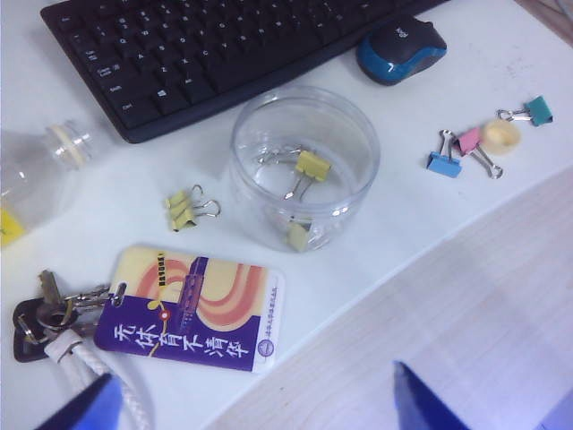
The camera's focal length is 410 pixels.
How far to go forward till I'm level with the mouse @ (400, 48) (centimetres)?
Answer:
32.9 centimetres.
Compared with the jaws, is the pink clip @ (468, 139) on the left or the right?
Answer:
Right.
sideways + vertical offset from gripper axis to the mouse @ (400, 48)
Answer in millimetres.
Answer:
Right by 101 millimetres, then up by 33 millimetres.
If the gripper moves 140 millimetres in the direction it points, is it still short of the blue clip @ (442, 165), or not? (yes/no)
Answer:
Yes.
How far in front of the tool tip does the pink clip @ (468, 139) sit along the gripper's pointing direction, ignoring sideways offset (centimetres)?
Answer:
28.5 centimetres.
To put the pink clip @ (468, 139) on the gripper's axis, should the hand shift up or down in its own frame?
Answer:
Down.
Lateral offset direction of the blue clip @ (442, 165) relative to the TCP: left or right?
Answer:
Right.
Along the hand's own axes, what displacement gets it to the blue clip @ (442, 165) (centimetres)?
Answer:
Right by 13.3 centimetres, then down by 5.0 centimetres, then forward by 26.0 centimetres.
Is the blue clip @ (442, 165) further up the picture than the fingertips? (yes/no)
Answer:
Yes.
